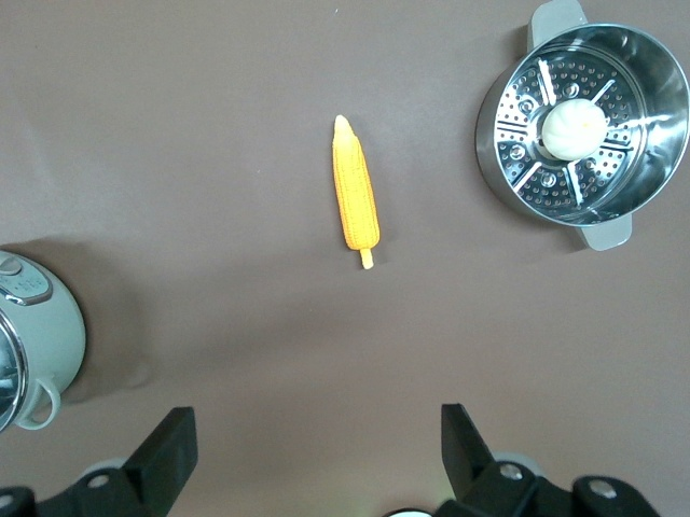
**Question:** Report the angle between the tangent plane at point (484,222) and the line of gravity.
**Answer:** 90°

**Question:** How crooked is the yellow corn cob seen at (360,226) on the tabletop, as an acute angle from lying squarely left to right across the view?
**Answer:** 81°

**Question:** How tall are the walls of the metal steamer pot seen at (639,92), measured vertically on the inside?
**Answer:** 5.7 cm

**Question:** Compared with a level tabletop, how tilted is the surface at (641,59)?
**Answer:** 83°

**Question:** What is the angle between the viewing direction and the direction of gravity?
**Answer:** 10°

